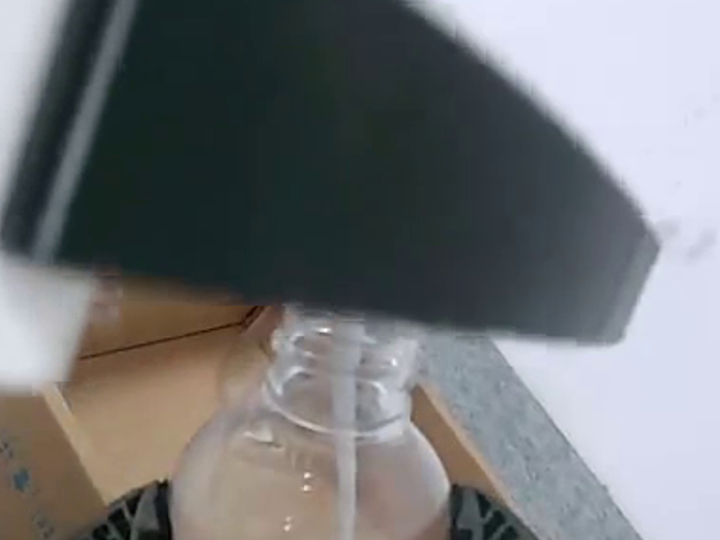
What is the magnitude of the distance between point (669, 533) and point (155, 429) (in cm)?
31.7

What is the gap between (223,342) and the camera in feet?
1.073

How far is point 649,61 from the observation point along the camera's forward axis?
0.459 m

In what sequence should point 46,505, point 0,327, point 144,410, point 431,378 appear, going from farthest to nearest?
point 431,378 > point 144,410 > point 46,505 > point 0,327

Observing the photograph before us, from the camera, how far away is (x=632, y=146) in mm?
466

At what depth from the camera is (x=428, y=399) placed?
327 mm

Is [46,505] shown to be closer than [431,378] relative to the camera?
Yes

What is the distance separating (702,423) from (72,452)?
0.361 meters

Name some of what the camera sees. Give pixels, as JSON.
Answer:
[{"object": "bottle", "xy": [295, 448]}]

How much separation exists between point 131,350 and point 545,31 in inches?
11.97

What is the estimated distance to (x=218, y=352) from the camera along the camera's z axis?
1.055 feet

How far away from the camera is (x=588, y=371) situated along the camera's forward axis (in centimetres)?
48.3

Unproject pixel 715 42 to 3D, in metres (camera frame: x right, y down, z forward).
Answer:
(0.176, -0.112, 0.443)

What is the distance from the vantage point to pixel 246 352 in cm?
33.1

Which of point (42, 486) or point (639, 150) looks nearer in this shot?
point (42, 486)

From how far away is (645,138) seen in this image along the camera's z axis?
1.516 feet

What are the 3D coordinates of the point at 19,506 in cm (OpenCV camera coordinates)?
(-8.9, 6.2, 21.7)

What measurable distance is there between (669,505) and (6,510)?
0.367 metres
